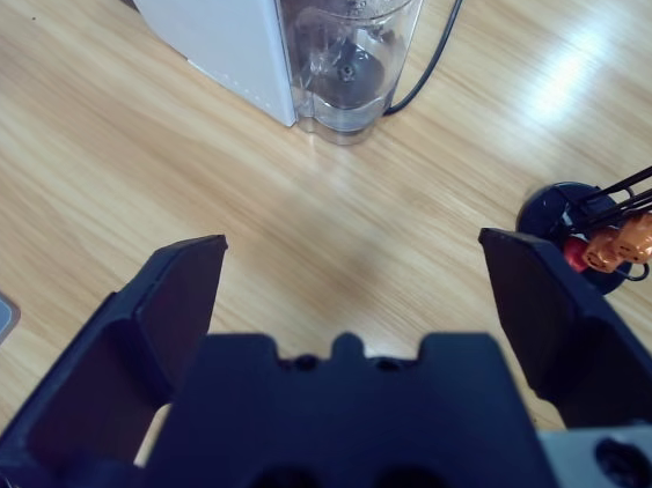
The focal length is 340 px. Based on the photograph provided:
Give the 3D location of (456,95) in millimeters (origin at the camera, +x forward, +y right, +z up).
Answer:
(344, 132, 150)

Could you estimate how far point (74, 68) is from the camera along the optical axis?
35.2 cm

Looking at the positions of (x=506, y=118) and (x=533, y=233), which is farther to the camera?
(x=506, y=118)

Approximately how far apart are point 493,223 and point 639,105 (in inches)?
8.47

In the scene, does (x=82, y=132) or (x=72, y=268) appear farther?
(x=82, y=132)

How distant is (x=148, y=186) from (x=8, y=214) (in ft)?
0.41

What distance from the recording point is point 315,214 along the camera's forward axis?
32.0cm

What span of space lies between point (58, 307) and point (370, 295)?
26.7cm

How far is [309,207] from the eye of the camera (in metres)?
0.32

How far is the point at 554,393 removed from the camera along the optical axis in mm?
81

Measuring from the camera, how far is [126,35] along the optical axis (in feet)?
1.18

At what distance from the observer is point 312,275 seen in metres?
0.31

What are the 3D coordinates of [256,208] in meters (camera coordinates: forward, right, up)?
(0.321, -0.063, 0.032)

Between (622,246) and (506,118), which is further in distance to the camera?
(506,118)

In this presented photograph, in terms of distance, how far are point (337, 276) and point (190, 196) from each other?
0.504 feet

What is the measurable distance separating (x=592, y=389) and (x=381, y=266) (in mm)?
239

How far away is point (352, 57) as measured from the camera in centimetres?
22.4

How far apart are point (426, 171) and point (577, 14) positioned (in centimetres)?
26.2

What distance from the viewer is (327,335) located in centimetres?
29.7

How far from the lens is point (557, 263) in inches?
3.26

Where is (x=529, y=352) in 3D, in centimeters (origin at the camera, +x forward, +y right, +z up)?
(8.8, 5.4, -2.9)

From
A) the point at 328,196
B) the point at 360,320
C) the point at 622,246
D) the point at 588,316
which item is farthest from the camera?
the point at 328,196

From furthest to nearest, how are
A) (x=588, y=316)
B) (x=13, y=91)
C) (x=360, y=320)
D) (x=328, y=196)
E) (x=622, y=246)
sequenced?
(x=13, y=91)
(x=328, y=196)
(x=360, y=320)
(x=622, y=246)
(x=588, y=316)
